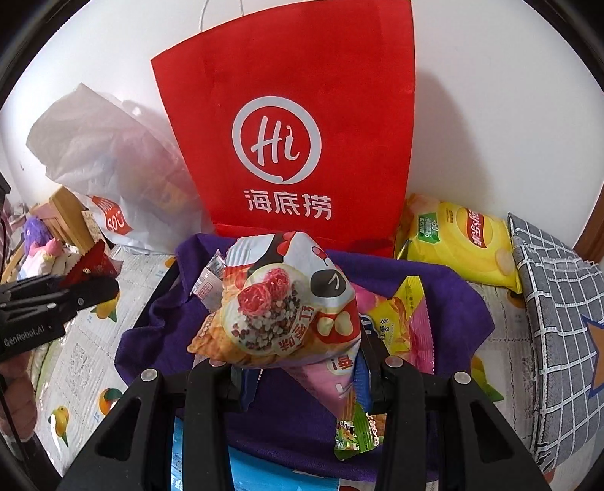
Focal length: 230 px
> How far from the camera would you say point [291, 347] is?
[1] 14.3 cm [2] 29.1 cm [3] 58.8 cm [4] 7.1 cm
[4] 7.1 cm
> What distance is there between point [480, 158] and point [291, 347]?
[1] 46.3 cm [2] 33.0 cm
[2] 33.0 cm
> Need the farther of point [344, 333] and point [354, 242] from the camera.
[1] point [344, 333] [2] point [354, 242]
[2] point [354, 242]
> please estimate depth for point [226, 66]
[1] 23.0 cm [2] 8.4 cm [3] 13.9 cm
[3] 13.9 cm
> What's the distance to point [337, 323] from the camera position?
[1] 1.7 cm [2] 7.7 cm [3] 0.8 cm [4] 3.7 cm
[2] 7.7 cm
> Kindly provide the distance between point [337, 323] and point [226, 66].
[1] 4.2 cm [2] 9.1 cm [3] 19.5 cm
[3] 19.5 cm
